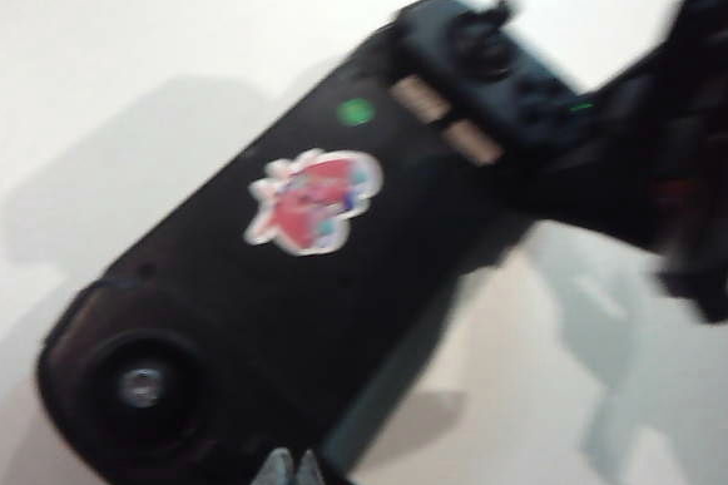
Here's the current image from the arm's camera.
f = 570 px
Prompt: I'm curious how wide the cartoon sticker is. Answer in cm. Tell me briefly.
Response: Maybe 3.8 cm.

